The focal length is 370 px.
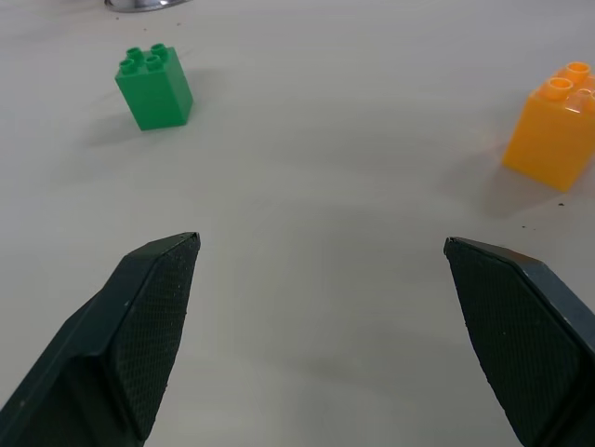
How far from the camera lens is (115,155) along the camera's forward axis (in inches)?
9.63

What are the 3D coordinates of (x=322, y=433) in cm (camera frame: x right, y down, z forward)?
(0.7, 6.0, 10.4)

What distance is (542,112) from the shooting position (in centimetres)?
16.0

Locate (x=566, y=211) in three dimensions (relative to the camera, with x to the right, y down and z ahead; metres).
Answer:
(0.118, -0.006, 0.158)

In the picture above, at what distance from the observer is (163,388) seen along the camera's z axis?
0.075 m

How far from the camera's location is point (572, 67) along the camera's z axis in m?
0.171

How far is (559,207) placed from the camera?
0.161 m

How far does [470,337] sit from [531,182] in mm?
121

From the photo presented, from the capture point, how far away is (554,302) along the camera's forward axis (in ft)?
0.211

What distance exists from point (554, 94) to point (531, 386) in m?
0.142

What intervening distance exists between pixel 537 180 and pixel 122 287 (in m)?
0.186

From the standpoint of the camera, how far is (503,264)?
7.6 centimetres

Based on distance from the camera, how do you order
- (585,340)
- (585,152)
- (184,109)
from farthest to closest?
1. (184,109)
2. (585,152)
3. (585,340)

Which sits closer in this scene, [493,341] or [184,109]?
[493,341]

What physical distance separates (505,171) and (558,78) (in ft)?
0.149

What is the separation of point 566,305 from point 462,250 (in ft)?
0.104

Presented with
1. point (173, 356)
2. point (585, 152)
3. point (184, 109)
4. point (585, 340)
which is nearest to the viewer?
point (585, 340)

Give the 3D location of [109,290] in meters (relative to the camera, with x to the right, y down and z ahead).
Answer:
(-0.034, 0.012, 0.066)

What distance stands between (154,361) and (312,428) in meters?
0.059

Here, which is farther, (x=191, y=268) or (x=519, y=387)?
(x=191, y=268)

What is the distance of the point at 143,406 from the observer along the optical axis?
6.6 centimetres

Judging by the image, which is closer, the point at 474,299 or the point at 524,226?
the point at 474,299

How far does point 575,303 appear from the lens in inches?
2.52
